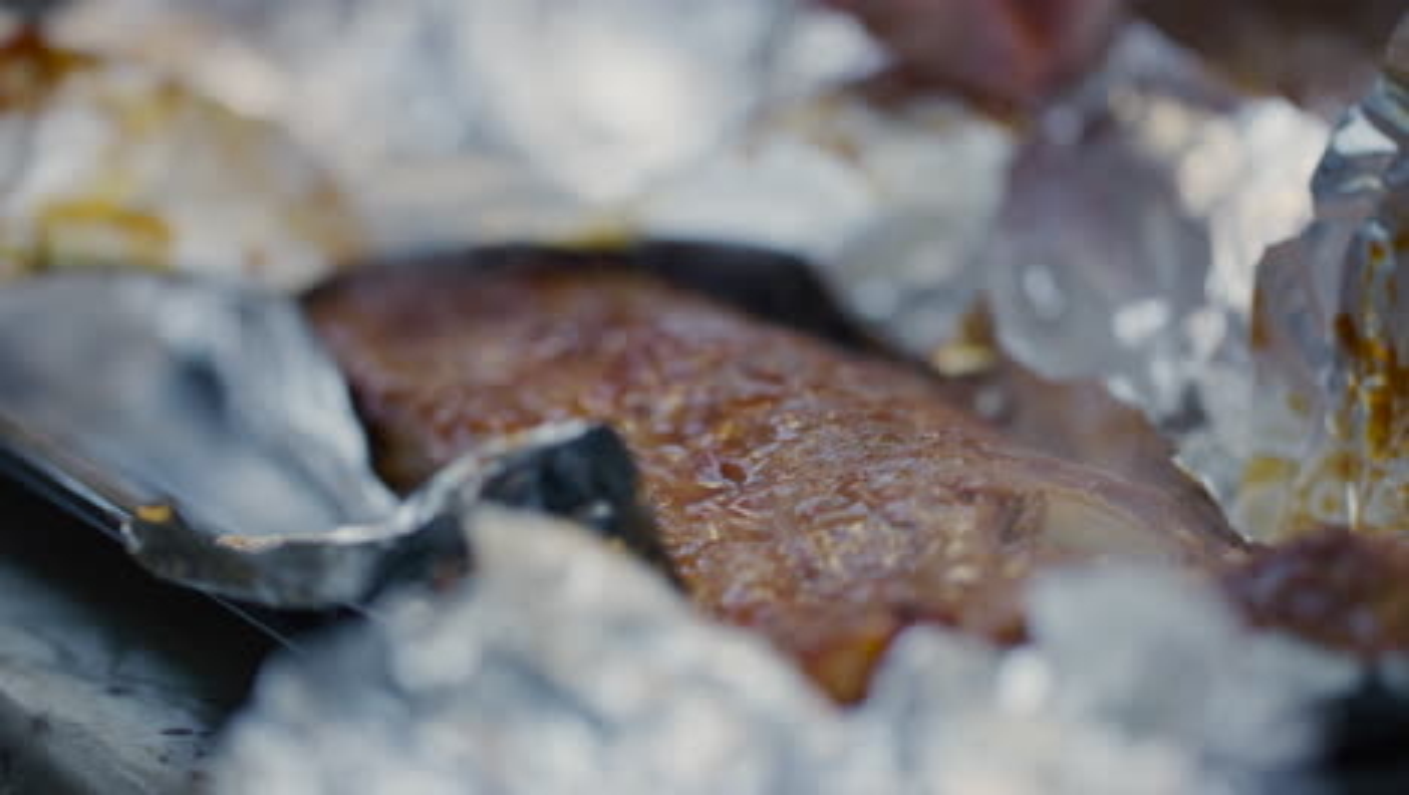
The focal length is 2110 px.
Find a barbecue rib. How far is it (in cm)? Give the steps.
Pixel: (742, 450)
Opposite edges: (308, 305), (1229, 558)
Span in pixels = sqrt((1229 - 308)**2 + (558 - 305)**2) = 955 px
True span ~ 16.0 cm
Depth = focal length * true span / span in pixels = 2110 * 16.0 / 955 = 35.4 cm
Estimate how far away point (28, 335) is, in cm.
42.9
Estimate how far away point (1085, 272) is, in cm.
43.4
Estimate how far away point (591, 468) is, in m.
0.294
